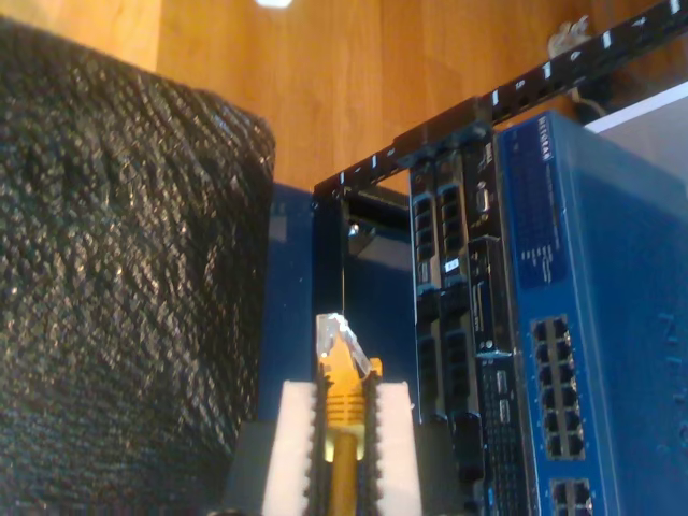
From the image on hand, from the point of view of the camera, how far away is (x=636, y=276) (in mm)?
470

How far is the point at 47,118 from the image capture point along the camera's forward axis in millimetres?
429

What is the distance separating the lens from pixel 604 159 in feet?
1.580

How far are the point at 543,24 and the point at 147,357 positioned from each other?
299.5cm

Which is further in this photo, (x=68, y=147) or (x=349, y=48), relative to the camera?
(x=349, y=48)

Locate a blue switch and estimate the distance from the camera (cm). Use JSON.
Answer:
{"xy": [581, 324], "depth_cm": 40.8}

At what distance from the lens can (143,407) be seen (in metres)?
0.440

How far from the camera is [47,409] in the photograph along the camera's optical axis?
400 mm

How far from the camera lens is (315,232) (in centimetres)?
63.8

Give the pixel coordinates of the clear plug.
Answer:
[342,342]

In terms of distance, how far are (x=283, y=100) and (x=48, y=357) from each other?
1538mm

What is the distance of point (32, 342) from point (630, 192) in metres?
0.426

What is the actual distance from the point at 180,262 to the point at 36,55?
16.6cm

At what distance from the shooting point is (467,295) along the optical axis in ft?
1.508

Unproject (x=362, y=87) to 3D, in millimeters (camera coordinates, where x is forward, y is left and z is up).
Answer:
(2102, -35, 538)

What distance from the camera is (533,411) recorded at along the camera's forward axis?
16.38 inches

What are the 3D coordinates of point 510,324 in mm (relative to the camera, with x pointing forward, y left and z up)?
(434, -105, -45)

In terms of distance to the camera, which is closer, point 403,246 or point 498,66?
point 403,246

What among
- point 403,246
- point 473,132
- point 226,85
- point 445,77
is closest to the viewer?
point 473,132
